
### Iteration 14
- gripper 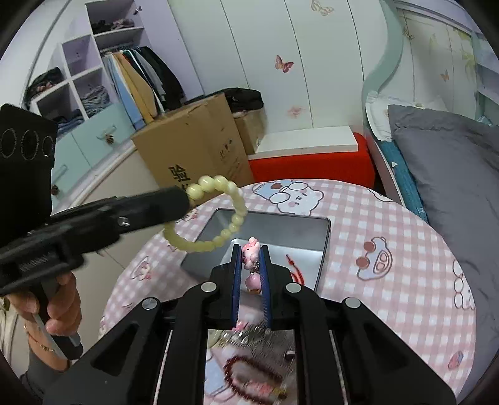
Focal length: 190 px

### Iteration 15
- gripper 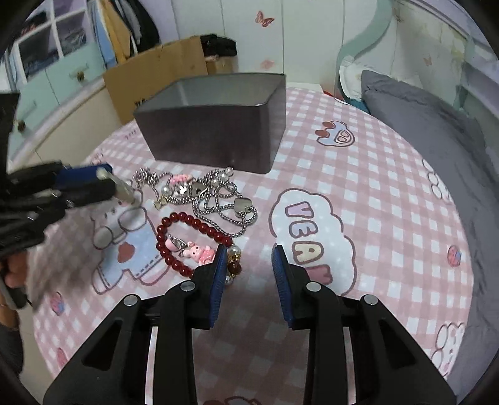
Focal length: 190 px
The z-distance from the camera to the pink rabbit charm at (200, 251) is 132 mm.
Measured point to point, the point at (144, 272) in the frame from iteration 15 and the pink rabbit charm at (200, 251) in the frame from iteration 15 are 48 mm apart.
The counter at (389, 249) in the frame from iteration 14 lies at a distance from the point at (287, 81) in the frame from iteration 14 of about 1221 mm.
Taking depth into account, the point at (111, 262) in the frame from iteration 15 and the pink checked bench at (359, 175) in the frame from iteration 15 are 239 mm apart.
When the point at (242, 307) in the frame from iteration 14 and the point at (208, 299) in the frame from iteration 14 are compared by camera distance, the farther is the point at (242, 307) in the frame from iteration 14.
